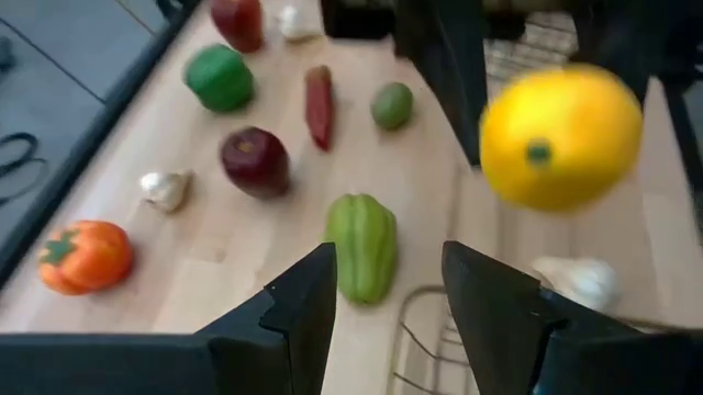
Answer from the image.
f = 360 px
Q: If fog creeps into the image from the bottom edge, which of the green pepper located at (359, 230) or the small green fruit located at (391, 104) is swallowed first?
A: the green pepper
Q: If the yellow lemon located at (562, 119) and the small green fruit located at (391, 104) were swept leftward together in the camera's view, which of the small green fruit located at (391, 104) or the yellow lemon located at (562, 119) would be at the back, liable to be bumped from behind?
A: the yellow lemon
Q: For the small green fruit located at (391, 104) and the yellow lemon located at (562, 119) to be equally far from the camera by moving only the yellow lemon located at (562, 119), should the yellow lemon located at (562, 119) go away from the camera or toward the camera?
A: away from the camera
